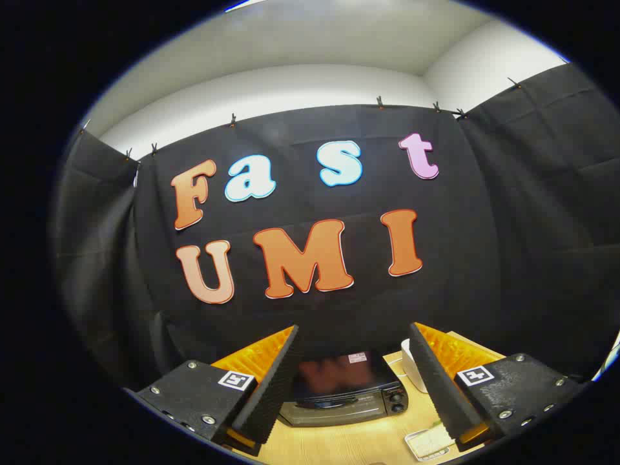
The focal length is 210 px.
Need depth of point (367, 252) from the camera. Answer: 76.7 centimeters
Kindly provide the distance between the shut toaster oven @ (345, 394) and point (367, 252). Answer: 56.9 centimeters
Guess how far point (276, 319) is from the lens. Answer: 75.5 centimeters
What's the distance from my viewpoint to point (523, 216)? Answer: 58.5 centimeters
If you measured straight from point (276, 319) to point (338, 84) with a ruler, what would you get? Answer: 140.8 centimeters
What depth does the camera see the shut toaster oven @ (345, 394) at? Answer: 30.9 centimeters
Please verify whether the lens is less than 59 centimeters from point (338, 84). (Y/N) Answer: N
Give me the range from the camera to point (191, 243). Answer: 81.7 centimeters
